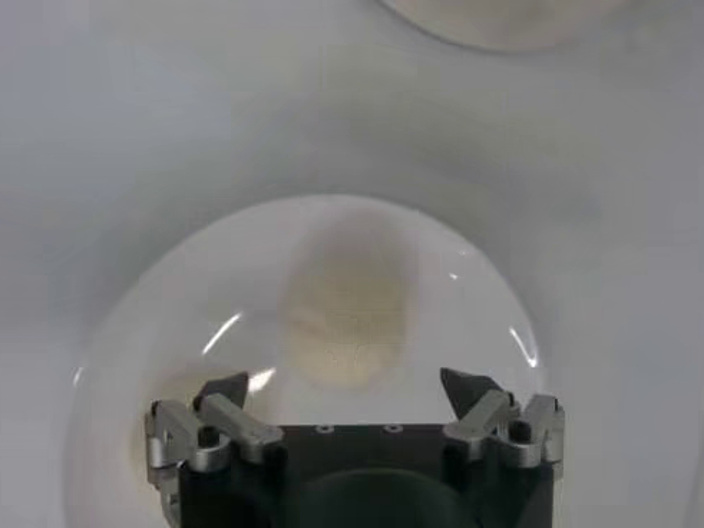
distance the bun at x=350, y=312 to the point at x=175, y=102	169 mm
the bun at x=350, y=312 distance from lens	311 mm
depth reading for the point at x=53, y=405	263 mm
est. distance the point at x=53, y=405 to the point at x=45, y=151	146 mm
the point at x=175, y=102 depth	282 mm
line length the point at x=324, y=359 to the point at x=383, y=182	123 mm
